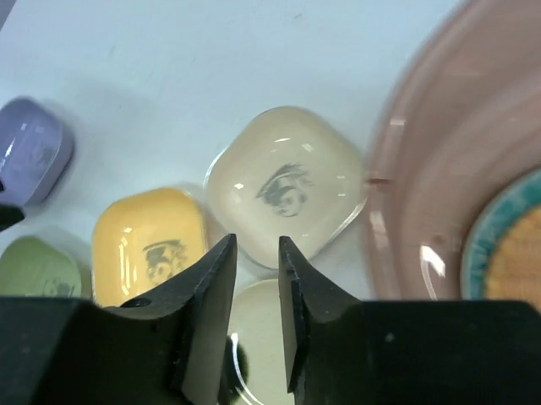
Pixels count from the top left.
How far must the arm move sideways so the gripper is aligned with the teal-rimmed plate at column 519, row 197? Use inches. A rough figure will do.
right 8
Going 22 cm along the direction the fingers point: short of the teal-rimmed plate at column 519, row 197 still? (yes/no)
no
